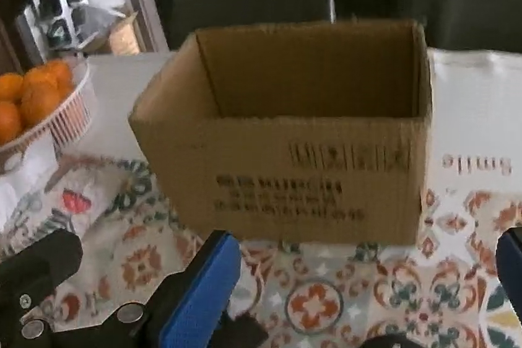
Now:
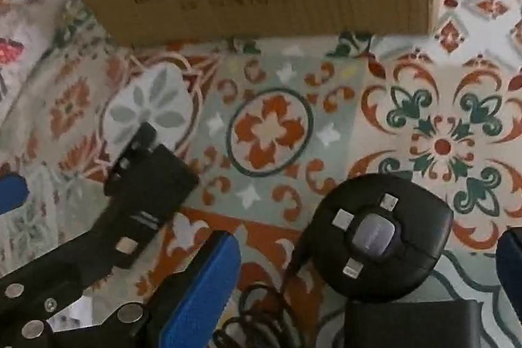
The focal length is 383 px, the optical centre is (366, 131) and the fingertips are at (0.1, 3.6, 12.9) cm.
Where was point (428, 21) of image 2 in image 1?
[414, 239]
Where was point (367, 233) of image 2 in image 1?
out of view
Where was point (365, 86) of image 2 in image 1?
[375, 280]
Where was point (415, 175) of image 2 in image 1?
[408, 333]
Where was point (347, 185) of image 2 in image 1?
[369, 341]
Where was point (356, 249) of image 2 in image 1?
out of view
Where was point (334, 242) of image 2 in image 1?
out of view
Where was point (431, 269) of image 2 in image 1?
out of view
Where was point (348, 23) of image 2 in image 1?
[363, 238]
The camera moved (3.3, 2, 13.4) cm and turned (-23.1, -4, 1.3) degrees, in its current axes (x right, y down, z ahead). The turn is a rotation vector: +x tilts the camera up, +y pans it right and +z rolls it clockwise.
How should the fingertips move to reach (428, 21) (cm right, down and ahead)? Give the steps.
Same point in image 1: (414, 239)
Lens distortion: too large to triangulate
Depth by eye ≈ 20.5 cm
Right of the camera ≈ 3.4 cm
Down from the camera ≈ -6.1 cm
From the fingertips = (right, down, depth) − fingertips = (3.4, -6.1, 20.5) − (0.1, 3.6, 12.9) = (3.3, -9.7, 7.6) cm
Between the fingers? no
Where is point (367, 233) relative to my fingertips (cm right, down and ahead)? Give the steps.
Same point in image 1: out of view, so can't triangulate
Depth by eye ≈ 14.5 cm
Right of the camera = (x − centre x) × depth ÷ focal length = (367 − 366) × 14.5 ÷ 383 = 0.0 cm
Down from the camera = (y − centre y) × depth ÷ focal length = (233 − 131) × 14.5 ÷ 383 = 3.9 cm
From the fingertips = (right, down, depth) − fingertips = (0.0, 3.9, 14.5) − (0.1, 3.6, 12.9) = (-0.1, 0.3, 1.6) cm
Between the fingers? maybe
